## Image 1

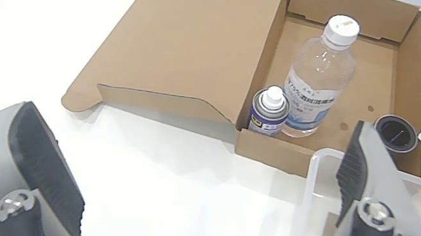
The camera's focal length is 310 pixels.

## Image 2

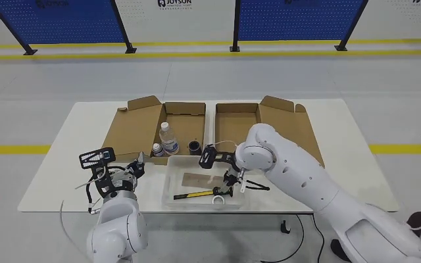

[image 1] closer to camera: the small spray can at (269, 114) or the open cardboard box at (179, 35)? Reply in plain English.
Of the small spray can at (269, 114) and the open cardboard box at (179, 35), the lower depth value goes to the small spray can.
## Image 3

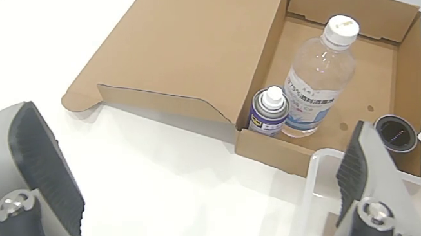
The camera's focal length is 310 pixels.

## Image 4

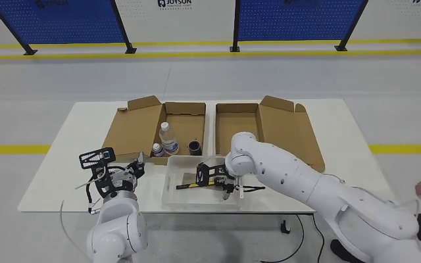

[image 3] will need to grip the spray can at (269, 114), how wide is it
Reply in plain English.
Measured across, the spray can at (269, 114) comes to 4 cm.
